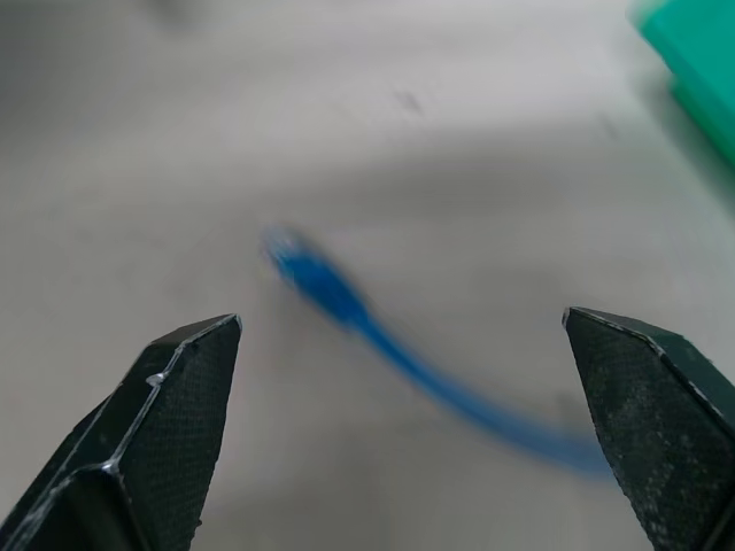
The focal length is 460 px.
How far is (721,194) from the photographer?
0.15 metres

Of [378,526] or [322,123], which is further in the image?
[322,123]

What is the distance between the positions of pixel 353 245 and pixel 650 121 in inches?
4.91

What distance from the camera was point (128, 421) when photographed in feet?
0.20

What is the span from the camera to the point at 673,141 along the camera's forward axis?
0.16 metres

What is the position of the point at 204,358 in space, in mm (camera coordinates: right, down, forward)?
(-28, 15, 82)

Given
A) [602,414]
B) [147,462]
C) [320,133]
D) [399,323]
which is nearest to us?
[147,462]

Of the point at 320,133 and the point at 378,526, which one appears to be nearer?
the point at 378,526

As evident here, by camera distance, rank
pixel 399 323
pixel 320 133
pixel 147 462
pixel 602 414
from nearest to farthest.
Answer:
pixel 147 462
pixel 602 414
pixel 399 323
pixel 320 133

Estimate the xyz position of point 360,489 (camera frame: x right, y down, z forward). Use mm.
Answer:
(0, 40, 83)

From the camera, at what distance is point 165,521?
6.5 centimetres

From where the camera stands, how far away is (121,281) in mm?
127

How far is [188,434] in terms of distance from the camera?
74mm

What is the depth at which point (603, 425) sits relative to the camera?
0.282 ft

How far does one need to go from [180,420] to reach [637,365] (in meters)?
0.07

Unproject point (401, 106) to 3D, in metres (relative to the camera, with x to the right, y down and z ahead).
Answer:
(0.015, -0.062, 0.166)

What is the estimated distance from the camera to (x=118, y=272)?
128mm

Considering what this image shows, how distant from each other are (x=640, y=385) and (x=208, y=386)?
2.94 inches

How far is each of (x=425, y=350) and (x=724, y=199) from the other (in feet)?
0.39

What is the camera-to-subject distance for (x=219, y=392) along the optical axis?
0.09 meters

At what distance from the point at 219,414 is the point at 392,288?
0.183 feet

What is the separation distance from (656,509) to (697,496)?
1.0 centimetres
